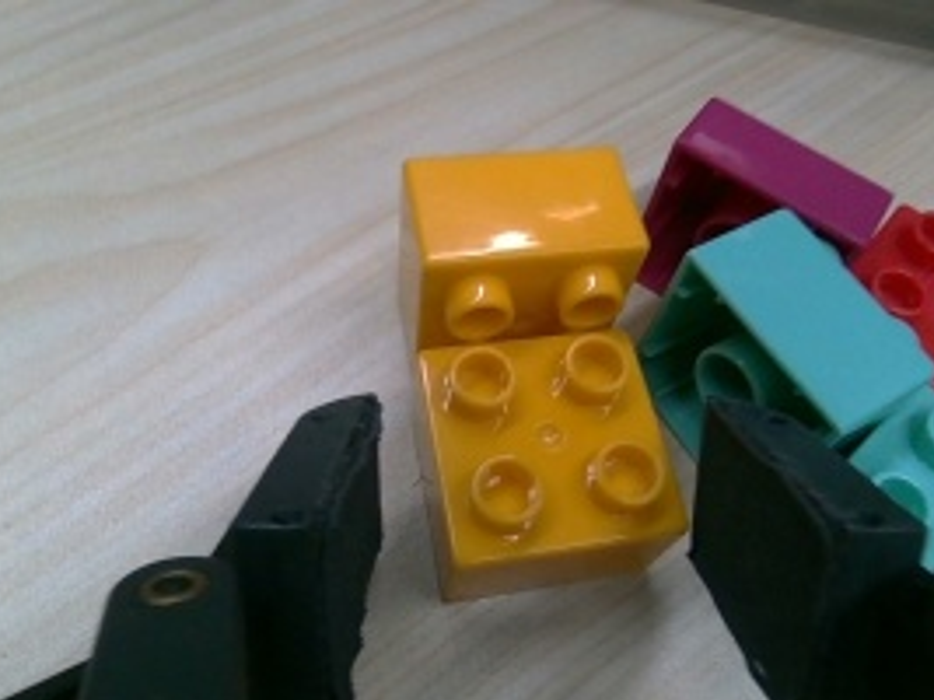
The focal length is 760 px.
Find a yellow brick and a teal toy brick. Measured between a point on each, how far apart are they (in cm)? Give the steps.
Yellow brick: at (522, 236), depth ≈ 10.3 cm
Teal toy brick: at (771, 337), depth ≈ 9.9 cm
Gap across the image ≈ 3.5 cm
Depth gap = 10.3 − 9.9 = 0.4 cm
Distance = √(gap across the image² + depth gap²) = √(3.5² + 0.4²) = 3.5 cm
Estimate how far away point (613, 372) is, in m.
0.107
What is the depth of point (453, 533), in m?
0.097
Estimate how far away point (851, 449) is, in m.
0.108
